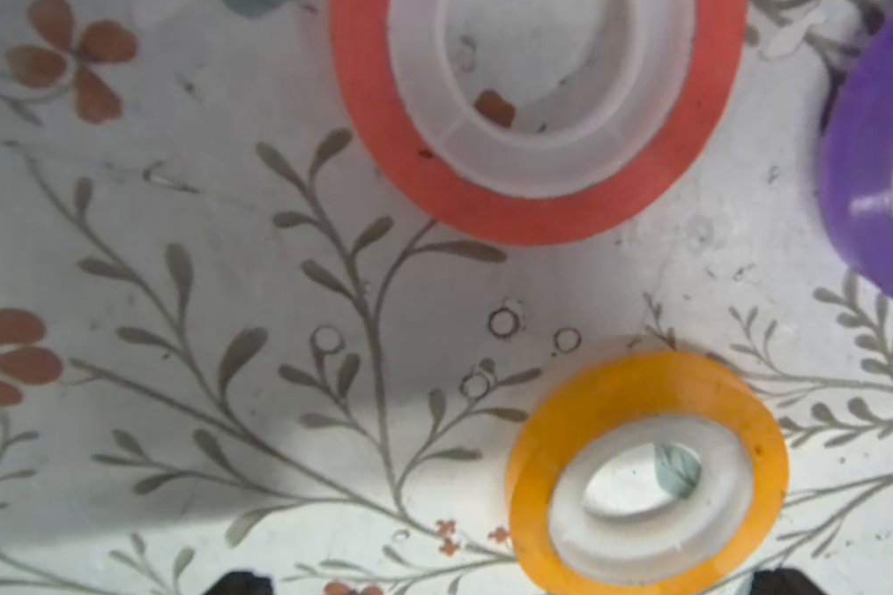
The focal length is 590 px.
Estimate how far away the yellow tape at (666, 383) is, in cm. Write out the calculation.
Physical size ≈ 5.6 cm
Edges: (509, 506), (786, 457)
Apparent size = √((786 − 509)² + (506 − 457)²) = 281 px
Depth = focal length × physical size ÷ apparent size = 590 × 5.6 ÷ 281 = 11.8 cm
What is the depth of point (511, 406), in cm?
10.8
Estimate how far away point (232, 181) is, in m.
0.086
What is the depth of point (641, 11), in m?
0.081
